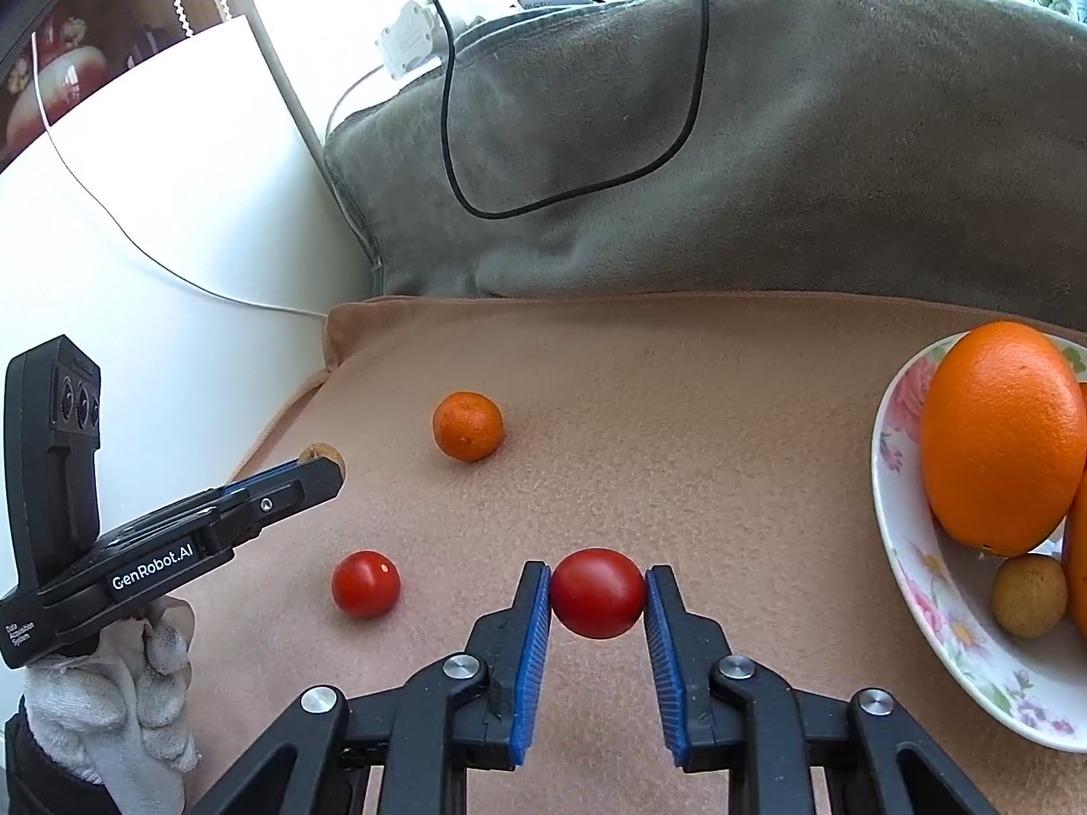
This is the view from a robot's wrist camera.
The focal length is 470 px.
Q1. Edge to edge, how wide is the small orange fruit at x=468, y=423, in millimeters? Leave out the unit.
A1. 36

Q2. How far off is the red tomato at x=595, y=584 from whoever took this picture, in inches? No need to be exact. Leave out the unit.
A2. 4

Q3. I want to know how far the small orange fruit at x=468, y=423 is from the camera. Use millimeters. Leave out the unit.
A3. 225

